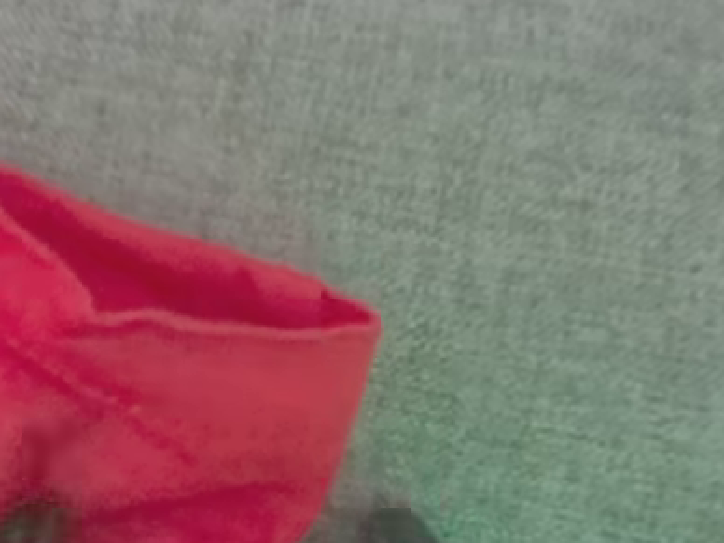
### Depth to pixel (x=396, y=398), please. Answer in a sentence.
Pixel (x=396, y=398) sits about 0.119m away.

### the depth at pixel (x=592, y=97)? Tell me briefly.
0.131m from the camera.

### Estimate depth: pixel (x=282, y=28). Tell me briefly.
Around 0.127m.

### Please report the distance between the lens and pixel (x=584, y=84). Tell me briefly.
0.131m.

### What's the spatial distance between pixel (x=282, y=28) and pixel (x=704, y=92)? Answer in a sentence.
I'd say 0.056m.

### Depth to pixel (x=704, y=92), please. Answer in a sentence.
I'd estimate 0.133m.

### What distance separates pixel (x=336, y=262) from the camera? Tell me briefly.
Around 0.120m.

